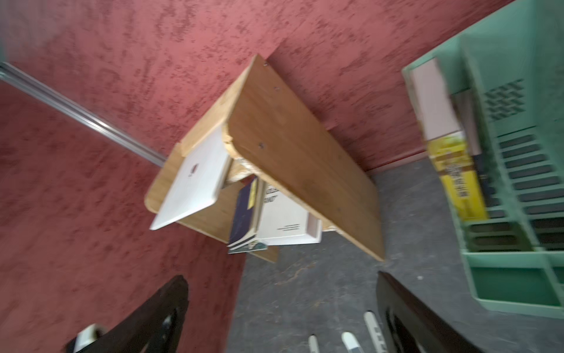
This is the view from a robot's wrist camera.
From the end effector fingertips to the laptop it is thirty-one centimetres.
